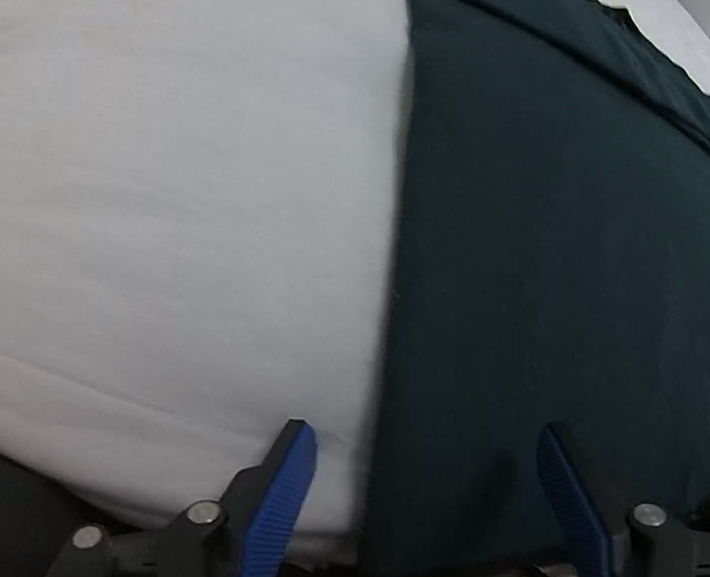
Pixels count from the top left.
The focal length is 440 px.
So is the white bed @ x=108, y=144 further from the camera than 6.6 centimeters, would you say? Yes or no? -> Yes
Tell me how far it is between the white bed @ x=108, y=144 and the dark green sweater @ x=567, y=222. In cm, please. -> About 19.7 centimeters
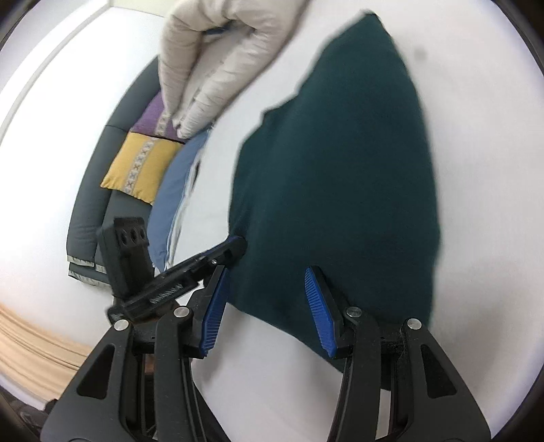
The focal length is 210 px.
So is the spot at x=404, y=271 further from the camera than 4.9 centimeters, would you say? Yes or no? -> Yes
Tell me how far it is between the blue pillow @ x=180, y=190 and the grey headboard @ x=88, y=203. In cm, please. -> About 81.3 centimeters
